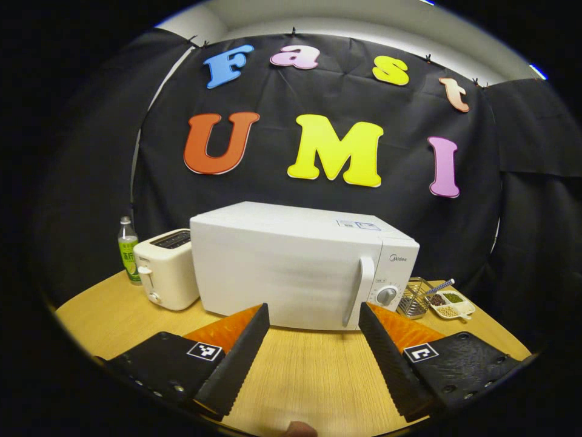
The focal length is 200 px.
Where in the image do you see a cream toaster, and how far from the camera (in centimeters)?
(167, 267), 30.7 centimeters

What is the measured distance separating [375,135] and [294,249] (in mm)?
589

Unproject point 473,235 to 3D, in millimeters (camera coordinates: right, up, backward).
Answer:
(809, -87, -576)

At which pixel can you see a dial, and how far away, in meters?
(386,295), 0.285 meters

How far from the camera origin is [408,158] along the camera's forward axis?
1.958 ft

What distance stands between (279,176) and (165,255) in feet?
1.500

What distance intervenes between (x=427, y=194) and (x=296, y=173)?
49.4cm

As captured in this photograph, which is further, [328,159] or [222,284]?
[328,159]

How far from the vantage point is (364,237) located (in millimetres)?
282

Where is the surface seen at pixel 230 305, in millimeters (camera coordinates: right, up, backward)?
(-123, -187, -327)

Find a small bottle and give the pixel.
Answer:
[127,249]

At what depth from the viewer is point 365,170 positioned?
0.621 m

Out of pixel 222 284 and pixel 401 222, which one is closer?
pixel 222 284

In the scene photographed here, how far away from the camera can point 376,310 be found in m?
0.120

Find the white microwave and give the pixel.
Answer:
[291, 267]

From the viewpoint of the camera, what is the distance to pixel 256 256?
294mm

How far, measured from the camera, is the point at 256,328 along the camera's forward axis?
4.49 inches

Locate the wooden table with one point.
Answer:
(304, 376)

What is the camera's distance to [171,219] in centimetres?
68.1

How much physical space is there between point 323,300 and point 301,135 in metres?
0.584

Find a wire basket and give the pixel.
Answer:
(413, 298)

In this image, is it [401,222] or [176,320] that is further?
[401,222]

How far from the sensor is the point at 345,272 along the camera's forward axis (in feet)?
0.932
